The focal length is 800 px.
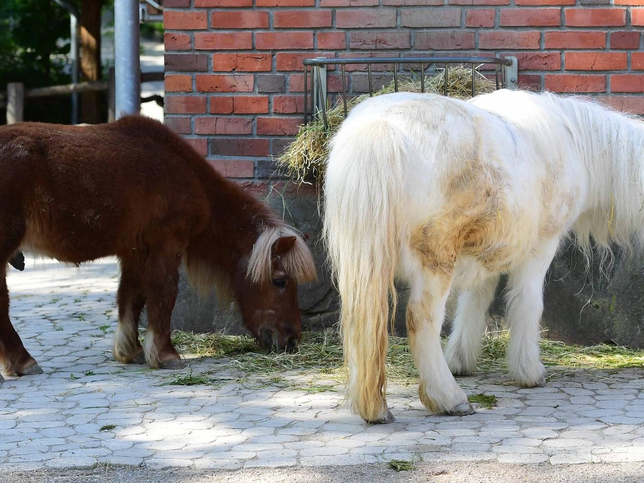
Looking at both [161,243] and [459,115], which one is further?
[161,243]

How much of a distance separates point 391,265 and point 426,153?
0.51m

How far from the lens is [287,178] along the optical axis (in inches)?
215

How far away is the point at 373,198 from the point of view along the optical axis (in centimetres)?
331

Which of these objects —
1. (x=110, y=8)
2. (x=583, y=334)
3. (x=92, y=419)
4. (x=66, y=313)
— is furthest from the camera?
(x=110, y=8)

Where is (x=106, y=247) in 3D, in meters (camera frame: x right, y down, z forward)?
(-1.24, 0.03, 4.60)

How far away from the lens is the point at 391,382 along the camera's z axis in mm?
4406

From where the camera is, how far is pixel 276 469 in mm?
3080

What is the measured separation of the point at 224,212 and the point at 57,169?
1018 millimetres

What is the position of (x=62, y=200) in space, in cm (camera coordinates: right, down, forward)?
(-143, -23, 439)

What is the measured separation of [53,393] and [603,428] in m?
2.73

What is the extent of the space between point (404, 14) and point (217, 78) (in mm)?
1323

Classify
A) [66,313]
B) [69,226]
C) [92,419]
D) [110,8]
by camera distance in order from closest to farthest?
[92,419] < [69,226] < [66,313] < [110,8]

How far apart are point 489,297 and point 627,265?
1258 mm

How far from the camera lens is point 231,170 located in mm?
5505

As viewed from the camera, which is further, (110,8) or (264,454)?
(110,8)

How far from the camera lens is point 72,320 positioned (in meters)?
6.08

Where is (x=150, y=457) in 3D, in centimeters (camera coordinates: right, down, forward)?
(-69, 87, 323)

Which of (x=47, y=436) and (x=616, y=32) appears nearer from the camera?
(x=47, y=436)

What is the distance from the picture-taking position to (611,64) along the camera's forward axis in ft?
17.2

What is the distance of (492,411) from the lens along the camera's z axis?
3.82 m

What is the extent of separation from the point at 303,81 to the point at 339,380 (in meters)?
2.08

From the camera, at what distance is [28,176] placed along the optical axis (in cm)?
432
